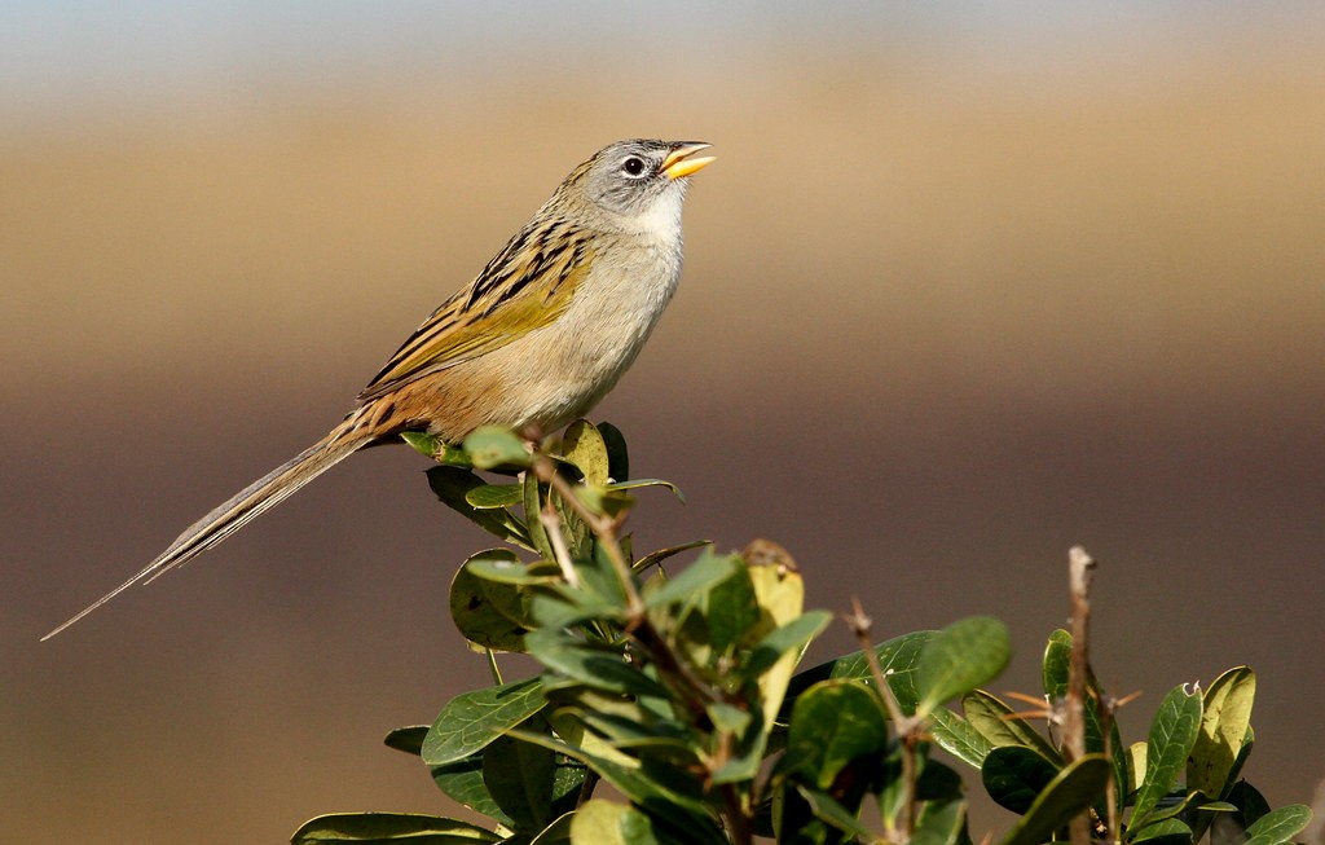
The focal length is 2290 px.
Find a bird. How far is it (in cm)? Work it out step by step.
Location: (509, 330)
Opposite edges: (43, 637), (711, 161)
Size in pixels = √((711 - 43)² + (637 - 161)²) = 820 px
Physical size ≈ 18.2 cm
Distance from the camera = focal length × physical size / size in pixels = 2290 × 18.2 / 820 = 50.8 cm
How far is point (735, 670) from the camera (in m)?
0.256
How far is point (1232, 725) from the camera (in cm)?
28.9
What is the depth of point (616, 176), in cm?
57.3
